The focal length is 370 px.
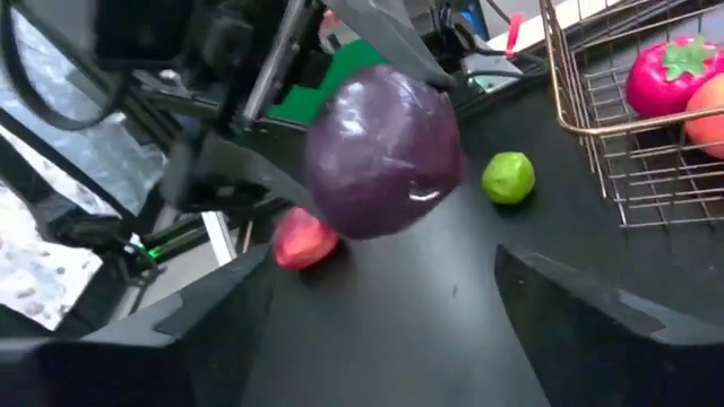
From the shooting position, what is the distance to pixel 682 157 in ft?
1.011

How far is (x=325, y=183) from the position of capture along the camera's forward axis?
118 millimetres

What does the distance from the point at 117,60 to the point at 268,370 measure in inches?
12.06

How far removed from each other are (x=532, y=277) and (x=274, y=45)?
0.149m

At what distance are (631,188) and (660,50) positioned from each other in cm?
12.2

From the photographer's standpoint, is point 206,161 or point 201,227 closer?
point 206,161

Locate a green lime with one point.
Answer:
[508,179]

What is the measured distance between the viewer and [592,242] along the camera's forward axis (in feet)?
0.969

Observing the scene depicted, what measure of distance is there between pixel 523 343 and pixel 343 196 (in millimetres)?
65

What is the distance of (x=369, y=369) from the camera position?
311 mm

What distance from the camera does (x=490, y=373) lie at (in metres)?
0.264

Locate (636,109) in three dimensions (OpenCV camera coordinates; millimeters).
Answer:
(250, -83, 330)

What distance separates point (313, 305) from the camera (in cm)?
39.0

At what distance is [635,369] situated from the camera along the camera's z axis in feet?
0.202

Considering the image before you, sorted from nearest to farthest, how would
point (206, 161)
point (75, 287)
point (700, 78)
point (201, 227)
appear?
point (206, 161) < point (700, 78) < point (201, 227) < point (75, 287)

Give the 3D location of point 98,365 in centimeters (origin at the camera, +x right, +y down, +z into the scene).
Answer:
(-3.0, 1.9, 4.2)

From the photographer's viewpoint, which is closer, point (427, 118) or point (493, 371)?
point (427, 118)

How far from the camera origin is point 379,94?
11.3cm
